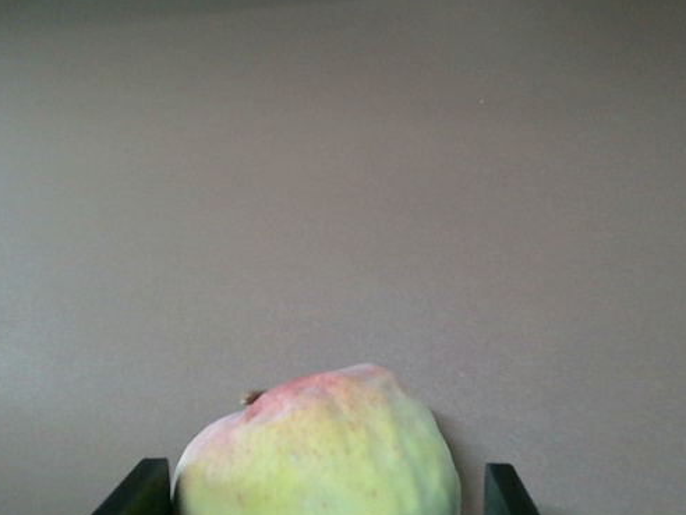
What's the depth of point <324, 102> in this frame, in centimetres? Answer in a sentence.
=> The camera sees point <324, 102> at a depth of 29.2 cm.
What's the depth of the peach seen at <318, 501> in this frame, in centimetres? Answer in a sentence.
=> The camera sees the peach seen at <318, 501> at a depth of 12.6 cm.
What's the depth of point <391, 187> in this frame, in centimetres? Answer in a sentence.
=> The camera sees point <391, 187> at a depth of 25.3 cm.
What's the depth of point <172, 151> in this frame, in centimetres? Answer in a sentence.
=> The camera sees point <172, 151> at a depth of 30.9 cm.
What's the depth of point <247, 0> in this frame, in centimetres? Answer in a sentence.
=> The camera sees point <247, 0> at a depth of 35.7 cm.
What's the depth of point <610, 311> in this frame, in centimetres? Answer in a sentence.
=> The camera sees point <610, 311> at a depth of 19.6 cm.
